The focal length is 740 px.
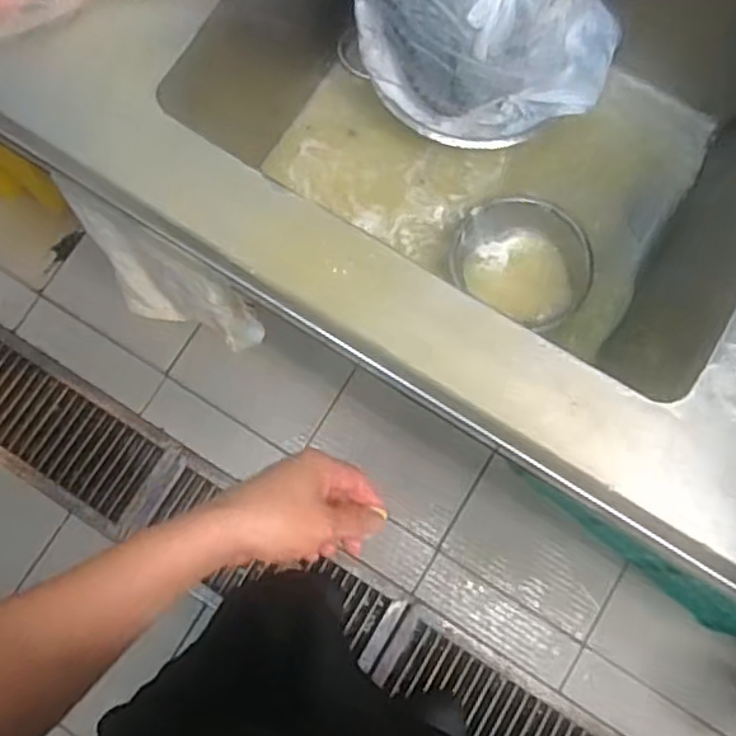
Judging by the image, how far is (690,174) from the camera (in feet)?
3.346

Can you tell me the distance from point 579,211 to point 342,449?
2.199 feet

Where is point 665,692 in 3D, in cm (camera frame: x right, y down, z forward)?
(52.9, 57.7, 139.2)

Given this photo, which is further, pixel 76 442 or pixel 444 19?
pixel 76 442

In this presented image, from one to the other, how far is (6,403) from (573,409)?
120.1 centimetres

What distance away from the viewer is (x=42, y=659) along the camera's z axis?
39.4cm

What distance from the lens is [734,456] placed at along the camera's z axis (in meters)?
0.599

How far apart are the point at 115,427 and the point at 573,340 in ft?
2.951

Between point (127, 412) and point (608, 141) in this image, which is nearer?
point (608, 141)

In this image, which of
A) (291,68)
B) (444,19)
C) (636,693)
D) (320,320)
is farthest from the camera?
(636,693)

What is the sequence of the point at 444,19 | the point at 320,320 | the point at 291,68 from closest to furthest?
1. the point at 320,320
2. the point at 444,19
3. the point at 291,68

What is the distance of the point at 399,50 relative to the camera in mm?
839

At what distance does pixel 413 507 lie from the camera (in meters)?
1.436

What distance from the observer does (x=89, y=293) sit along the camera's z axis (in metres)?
1.467

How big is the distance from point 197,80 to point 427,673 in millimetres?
1076

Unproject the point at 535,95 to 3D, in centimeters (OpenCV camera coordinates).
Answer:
(20.8, -34.1, 92.8)

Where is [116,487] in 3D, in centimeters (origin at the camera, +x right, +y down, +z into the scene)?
(-48.5, 22.7, 141.0)

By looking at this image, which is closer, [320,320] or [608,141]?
[320,320]

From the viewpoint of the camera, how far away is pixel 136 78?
625mm

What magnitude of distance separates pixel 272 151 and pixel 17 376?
78.2cm

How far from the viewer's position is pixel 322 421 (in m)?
1.448

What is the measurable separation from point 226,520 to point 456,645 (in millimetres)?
1027

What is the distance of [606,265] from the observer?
0.978 m
